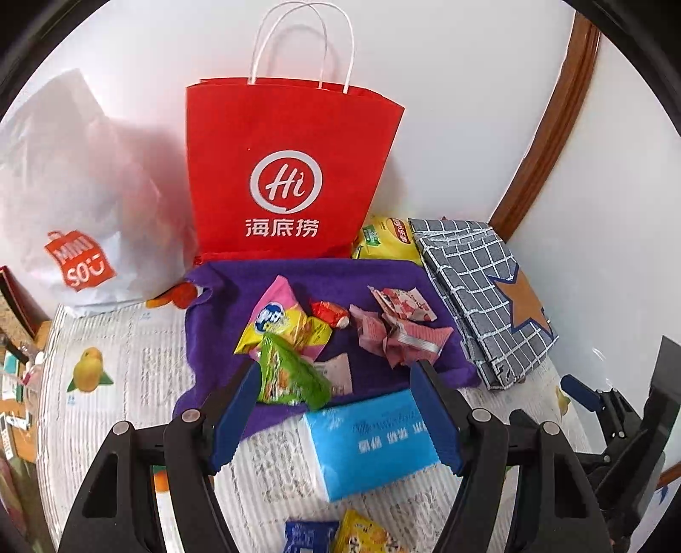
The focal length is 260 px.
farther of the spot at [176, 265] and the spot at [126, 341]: spot at [176, 265]
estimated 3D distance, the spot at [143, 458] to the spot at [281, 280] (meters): 0.261
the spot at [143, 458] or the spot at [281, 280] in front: spot at [143, 458]
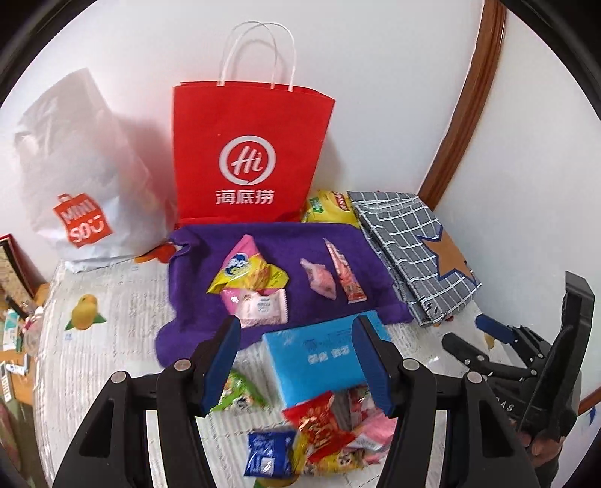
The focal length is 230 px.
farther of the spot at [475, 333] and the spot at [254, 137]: spot at [475, 333]
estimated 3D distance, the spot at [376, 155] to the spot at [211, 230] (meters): 0.426
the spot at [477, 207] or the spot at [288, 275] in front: spot at [288, 275]
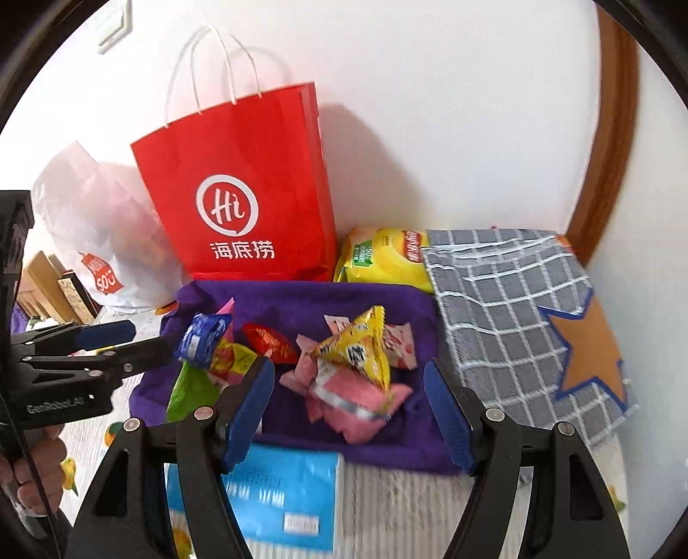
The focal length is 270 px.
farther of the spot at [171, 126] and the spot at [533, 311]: spot at [533, 311]
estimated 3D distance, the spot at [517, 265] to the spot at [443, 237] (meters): 0.117
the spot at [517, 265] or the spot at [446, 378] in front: spot at [446, 378]
